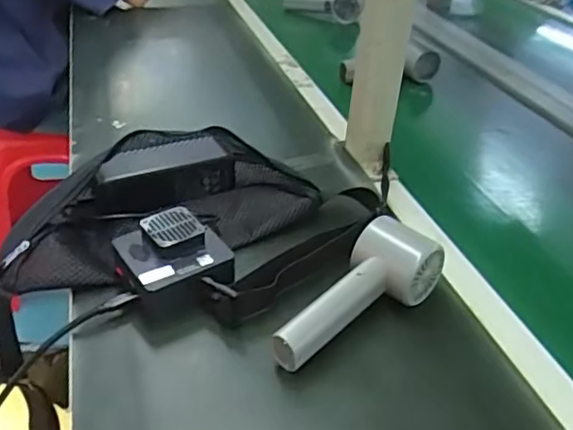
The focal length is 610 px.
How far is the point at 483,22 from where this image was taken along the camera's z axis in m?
1.433

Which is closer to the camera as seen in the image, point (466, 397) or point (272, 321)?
point (466, 397)

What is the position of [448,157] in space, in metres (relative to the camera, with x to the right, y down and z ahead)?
(0.265, -0.094, 0.989)

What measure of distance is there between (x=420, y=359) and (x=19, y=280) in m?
0.315

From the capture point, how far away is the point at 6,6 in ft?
3.799

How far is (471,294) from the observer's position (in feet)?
1.623

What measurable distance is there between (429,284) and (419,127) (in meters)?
0.527

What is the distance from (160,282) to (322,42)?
0.875 metres

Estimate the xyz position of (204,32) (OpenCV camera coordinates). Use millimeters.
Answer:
(-144, -319, 1074)

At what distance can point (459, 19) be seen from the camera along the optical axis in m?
1.417

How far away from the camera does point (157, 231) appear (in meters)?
0.494

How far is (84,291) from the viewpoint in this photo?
501mm

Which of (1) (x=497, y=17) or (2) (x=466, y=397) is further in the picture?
(1) (x=497, y=17)

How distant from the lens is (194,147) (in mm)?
592

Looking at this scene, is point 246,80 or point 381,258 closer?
point 381,258

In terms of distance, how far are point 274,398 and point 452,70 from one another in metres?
0.684

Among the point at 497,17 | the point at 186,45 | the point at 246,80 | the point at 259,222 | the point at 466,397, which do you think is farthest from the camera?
the point at 497,17

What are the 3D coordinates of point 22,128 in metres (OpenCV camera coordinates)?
(-0.565, -0.186, 1.327)

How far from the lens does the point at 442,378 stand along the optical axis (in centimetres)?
42.7

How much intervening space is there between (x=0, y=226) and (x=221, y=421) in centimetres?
122.7

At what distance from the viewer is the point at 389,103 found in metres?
0.651

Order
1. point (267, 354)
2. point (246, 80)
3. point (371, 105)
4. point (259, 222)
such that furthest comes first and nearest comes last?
1. point (246, 80)
2. point (371, 105)
3. point (259, 222)
4. point (267, 354)

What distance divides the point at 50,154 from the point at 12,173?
122 millimetres
